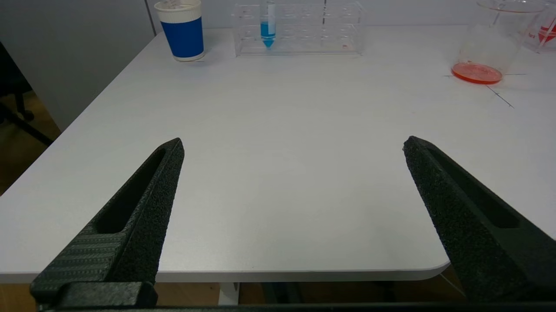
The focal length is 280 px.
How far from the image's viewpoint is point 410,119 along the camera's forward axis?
36.5 cm

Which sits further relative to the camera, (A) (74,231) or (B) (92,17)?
(B) (92,17)

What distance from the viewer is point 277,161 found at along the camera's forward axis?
0.312 meters

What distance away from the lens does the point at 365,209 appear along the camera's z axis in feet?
0.856

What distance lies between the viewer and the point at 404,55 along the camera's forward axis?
52.0 centimetres

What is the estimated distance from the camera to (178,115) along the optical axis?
386mm

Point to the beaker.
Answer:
(491, 43)

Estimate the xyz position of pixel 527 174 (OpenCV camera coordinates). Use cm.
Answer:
(26.0, 2.2, 28.6)

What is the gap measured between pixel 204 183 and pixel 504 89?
1.484 ft

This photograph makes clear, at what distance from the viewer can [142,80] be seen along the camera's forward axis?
0.467 m

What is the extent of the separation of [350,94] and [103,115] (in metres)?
0.358

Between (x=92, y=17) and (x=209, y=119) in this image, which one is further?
(x=92, y=17)

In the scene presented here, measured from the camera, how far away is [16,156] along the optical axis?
157.1cm

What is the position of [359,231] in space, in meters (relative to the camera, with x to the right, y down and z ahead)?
(0.074, 0.067, 0.244)

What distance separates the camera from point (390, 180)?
0.287 meters

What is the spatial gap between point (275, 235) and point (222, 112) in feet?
0.680

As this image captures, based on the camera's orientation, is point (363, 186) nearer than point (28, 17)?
Yes

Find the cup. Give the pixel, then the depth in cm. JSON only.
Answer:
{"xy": [183, 28], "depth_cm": 48.0}

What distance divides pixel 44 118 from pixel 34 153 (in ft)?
0.963
